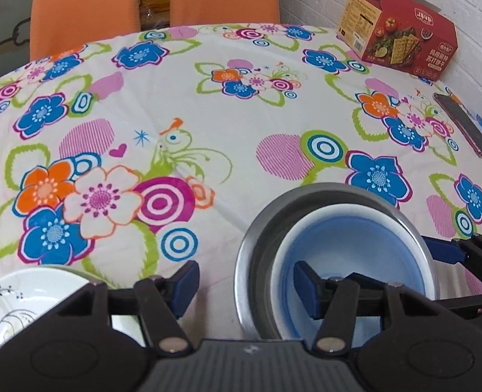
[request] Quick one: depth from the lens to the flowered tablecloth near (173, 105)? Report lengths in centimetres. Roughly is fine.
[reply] Looking through the camera, the flowered tablecloth near (173, 105) is about 28 cm away.
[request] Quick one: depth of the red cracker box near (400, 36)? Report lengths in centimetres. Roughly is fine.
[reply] Looking through the camera, the red cracker box near (400, 36) is about 37 cm away.
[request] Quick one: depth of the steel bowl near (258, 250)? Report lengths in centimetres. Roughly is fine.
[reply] Looking through the camera, the steel bowl near (258, 250) is about 14 cm away.
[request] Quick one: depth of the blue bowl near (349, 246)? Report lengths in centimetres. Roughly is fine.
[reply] Looking through the camera, the blue bowl near (349, 246) is about 15 cm away.
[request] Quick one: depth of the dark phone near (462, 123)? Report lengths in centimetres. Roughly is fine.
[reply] Looking through the camera, the dark phone near (462, 123) is about 36 cm away.
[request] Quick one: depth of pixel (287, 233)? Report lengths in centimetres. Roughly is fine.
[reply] Looking through the camera, pixel (287, 233) is about 15 cm away.
